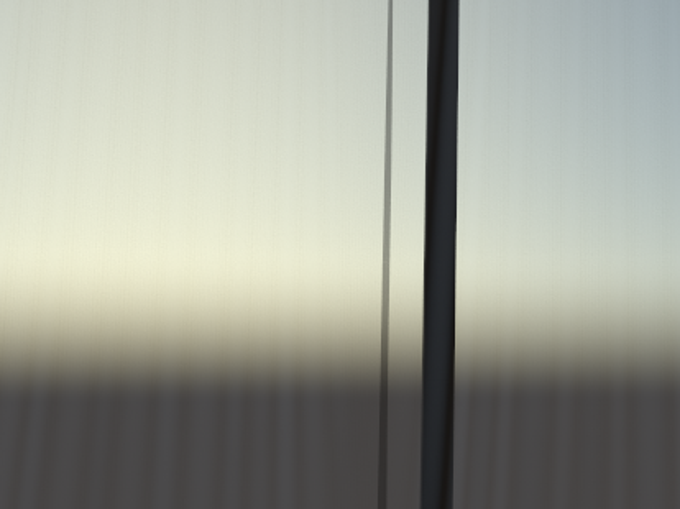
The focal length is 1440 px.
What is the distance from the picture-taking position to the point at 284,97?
11.3 ft

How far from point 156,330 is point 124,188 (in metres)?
0.33

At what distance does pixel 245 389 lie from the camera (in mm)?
3360

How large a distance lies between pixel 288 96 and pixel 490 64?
49 cm

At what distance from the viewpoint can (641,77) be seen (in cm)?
345

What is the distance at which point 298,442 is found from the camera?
3.32 meters

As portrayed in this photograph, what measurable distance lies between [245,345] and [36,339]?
46 cm

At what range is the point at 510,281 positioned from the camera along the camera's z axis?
340 cm

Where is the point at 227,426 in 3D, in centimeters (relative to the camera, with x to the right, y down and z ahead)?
(-24, 38, 339)

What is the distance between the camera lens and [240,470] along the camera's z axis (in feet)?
11.0

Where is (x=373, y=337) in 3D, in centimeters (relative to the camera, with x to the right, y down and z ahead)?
(8, 19, 338)

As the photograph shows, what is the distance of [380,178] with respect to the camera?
3.41m

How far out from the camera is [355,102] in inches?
136

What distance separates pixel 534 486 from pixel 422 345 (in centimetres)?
41

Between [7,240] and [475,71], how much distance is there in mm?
1112

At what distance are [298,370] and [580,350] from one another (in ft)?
2.15

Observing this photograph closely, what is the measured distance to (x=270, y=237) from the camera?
11.3 ft

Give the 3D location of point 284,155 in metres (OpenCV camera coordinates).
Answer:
(-0.12, -0.23, 3.44)
